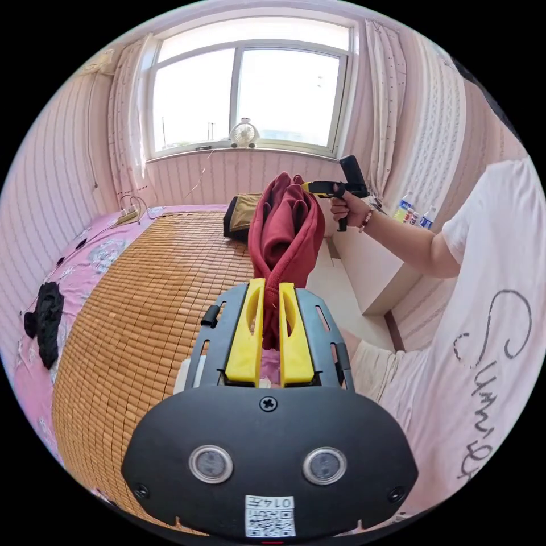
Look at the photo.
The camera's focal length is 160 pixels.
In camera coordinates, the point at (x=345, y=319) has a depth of 108.1 centimeters.
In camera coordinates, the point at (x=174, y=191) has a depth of 138.3 centimeters.
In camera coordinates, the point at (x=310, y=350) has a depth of 7.1 centimeters.
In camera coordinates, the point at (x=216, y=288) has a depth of 53.4 centimeters.
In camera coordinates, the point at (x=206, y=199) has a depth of 148.7 centimeters.
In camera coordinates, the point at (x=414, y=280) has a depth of 80.1 centimeters.
